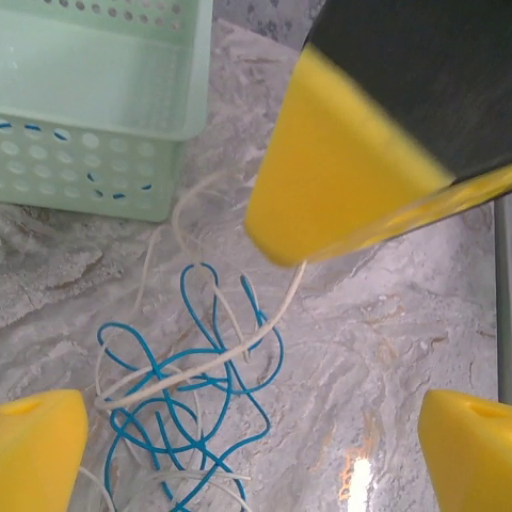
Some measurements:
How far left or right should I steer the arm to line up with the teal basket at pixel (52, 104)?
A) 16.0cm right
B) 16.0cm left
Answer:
B
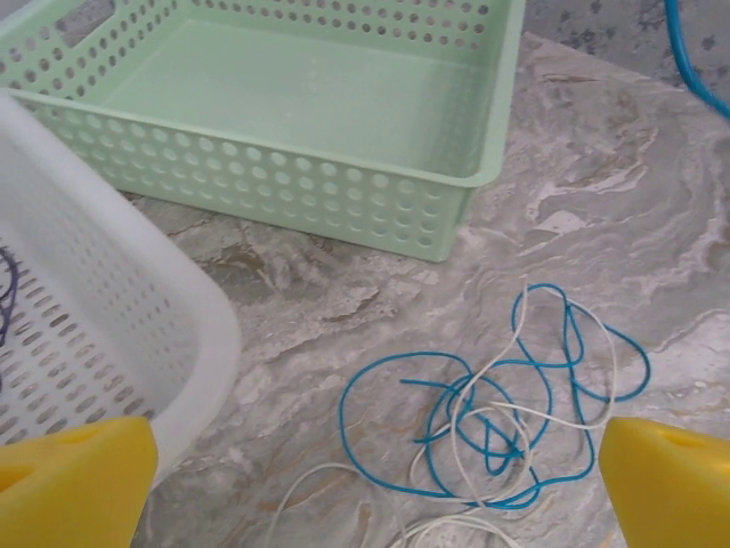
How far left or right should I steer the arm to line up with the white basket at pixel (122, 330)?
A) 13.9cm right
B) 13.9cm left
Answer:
B
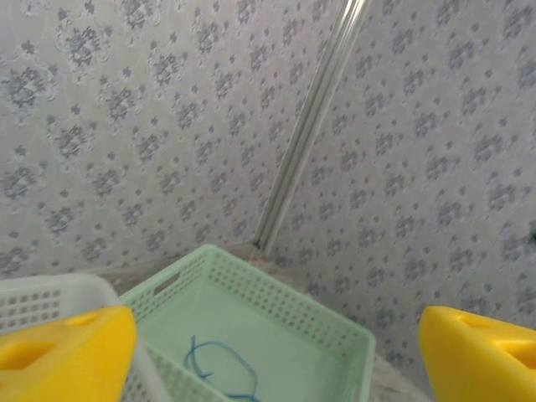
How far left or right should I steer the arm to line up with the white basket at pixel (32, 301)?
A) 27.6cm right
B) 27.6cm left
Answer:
B
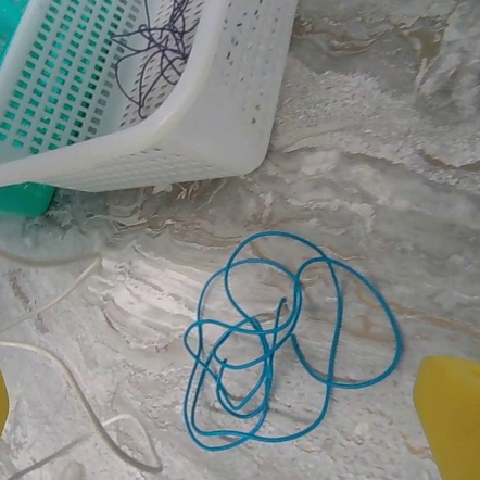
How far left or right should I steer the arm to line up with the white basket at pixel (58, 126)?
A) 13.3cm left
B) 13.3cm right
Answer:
A
